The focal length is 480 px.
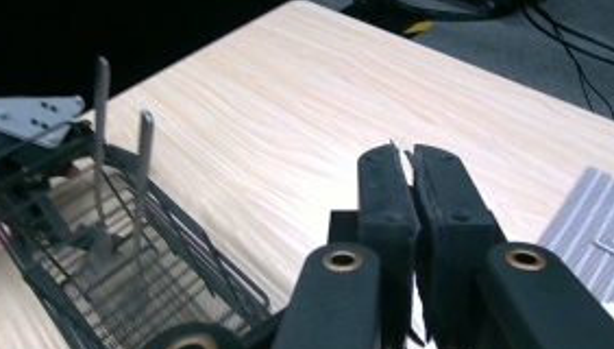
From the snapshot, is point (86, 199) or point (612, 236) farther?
point (86, 199)

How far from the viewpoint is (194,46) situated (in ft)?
4.694

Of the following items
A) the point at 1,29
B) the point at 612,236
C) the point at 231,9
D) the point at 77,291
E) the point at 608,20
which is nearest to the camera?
the point at 612,236

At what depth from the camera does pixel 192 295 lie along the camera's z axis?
0.401m

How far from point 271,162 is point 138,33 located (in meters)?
0.940

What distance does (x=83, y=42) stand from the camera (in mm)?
1181

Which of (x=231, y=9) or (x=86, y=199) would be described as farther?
(x=231, y=9)

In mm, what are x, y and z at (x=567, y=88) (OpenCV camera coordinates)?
(810, -267, 1377)

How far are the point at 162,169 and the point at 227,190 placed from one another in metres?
0.084

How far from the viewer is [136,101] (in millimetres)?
604

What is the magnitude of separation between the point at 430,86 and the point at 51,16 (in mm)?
938

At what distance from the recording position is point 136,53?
1.293 m

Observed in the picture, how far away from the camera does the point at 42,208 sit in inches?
16.21

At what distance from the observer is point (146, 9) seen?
1253mm

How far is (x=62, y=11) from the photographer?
3.652 feet

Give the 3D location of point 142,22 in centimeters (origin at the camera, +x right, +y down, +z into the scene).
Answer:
(-42.0, -39.3, 126.2)

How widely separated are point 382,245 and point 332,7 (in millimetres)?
1783

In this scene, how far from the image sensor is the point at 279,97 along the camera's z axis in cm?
56.7

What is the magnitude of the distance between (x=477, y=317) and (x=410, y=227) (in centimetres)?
1.9

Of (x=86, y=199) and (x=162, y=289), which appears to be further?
(x=86, y=199)

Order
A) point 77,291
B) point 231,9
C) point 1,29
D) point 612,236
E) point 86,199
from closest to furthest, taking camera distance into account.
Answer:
point 612,236
point 77,291
point 86,199
point 1,29
point 231,9

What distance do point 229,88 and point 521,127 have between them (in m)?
0.345

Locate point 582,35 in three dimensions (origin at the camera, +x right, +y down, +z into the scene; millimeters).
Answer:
(969, -487, 1540)
